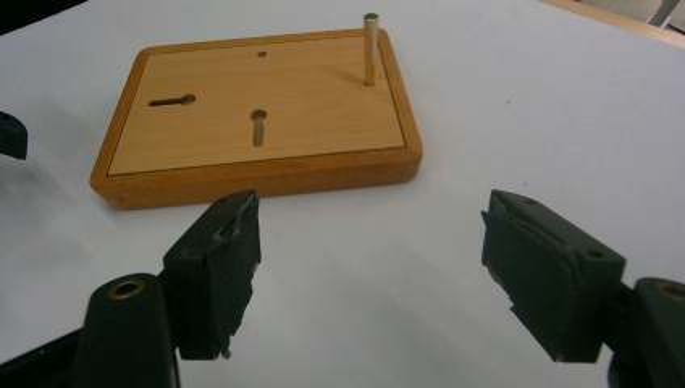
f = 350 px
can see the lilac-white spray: no
the pin at pixel (x=369, y=49) depth estimate: 0.20 m
